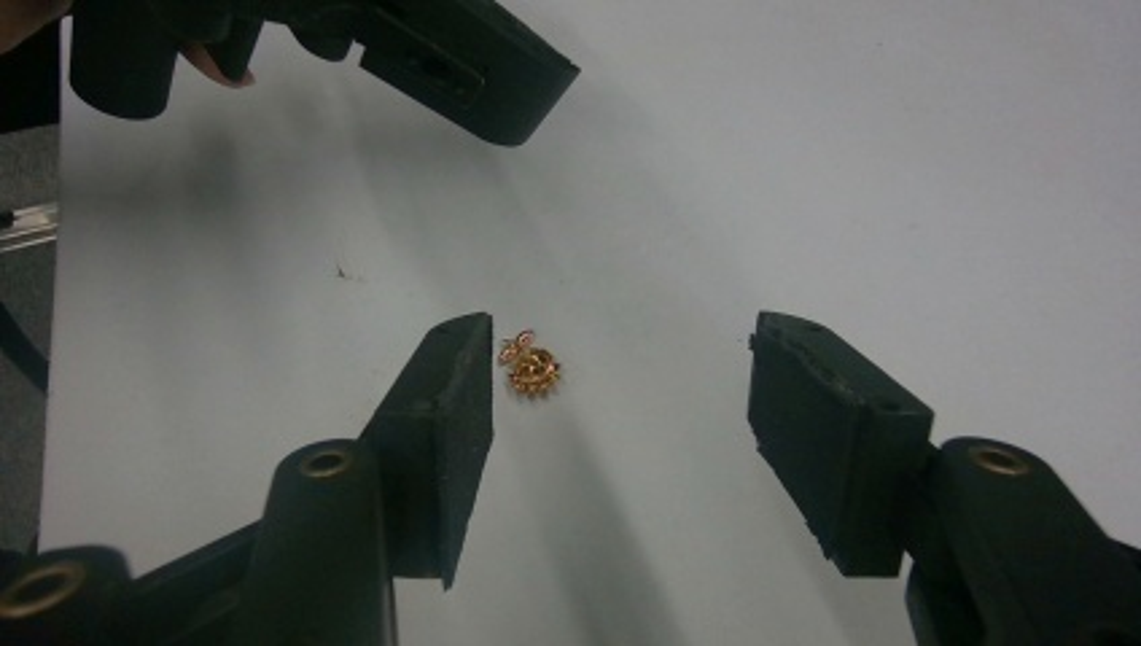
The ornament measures 0.5 in across.
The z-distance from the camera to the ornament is 6.5 in.
